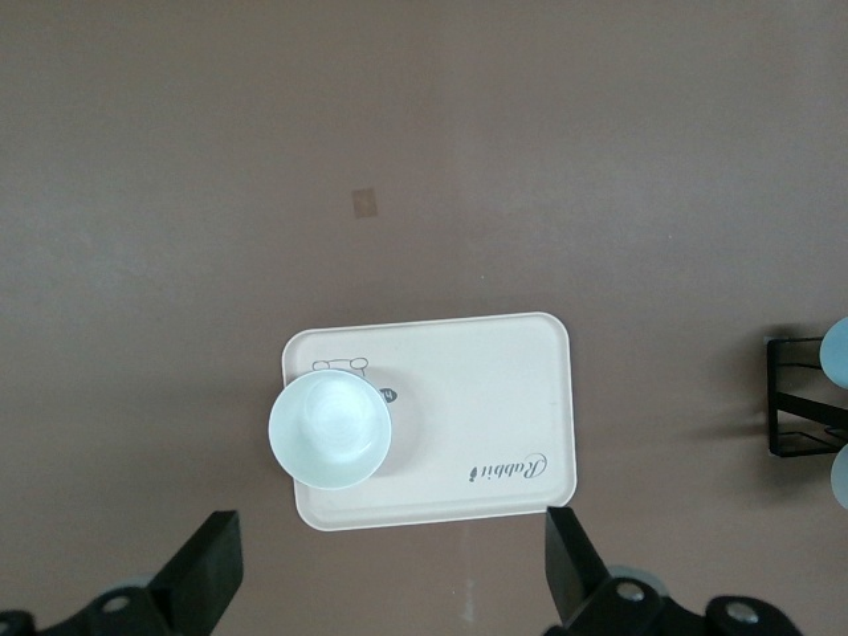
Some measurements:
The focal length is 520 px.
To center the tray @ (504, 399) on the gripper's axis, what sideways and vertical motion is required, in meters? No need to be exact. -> right: 0.09 meters, then down: 0.05 meters
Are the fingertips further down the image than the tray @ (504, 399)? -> yes
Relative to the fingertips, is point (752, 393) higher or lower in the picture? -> higher
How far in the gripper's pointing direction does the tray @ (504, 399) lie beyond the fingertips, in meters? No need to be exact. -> around 0.39 meters
